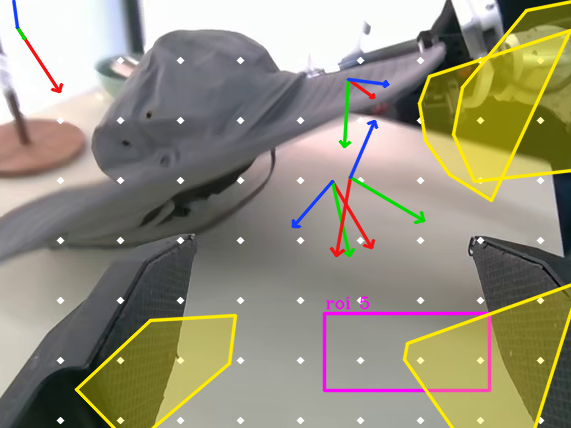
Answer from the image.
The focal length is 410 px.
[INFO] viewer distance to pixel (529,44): 353 mm.
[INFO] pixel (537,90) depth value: 370 mm.
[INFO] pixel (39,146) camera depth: 571 mm.
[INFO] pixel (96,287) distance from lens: 73 mm.
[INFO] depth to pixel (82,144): 587 mm.
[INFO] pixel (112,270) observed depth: 77 mm.
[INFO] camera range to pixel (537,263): 74 mm.
